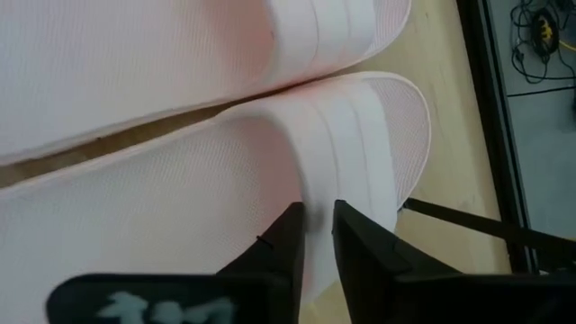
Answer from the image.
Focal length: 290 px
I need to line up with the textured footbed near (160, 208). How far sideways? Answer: 66 millimeters to the left, roughly.
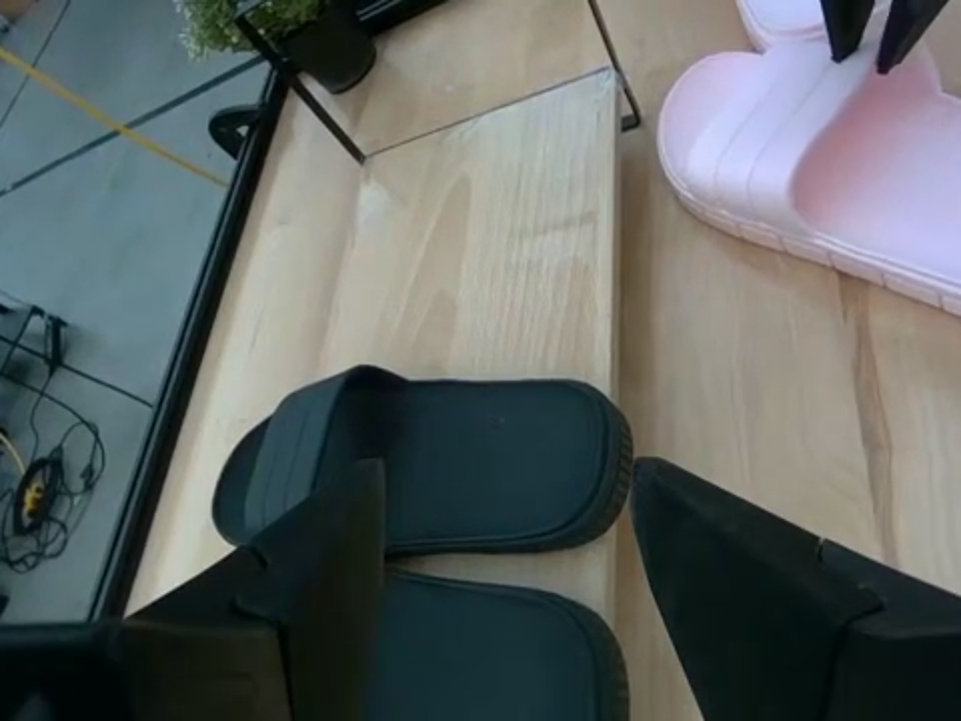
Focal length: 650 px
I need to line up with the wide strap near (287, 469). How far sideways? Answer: 87 millimeters to the left, roughly.
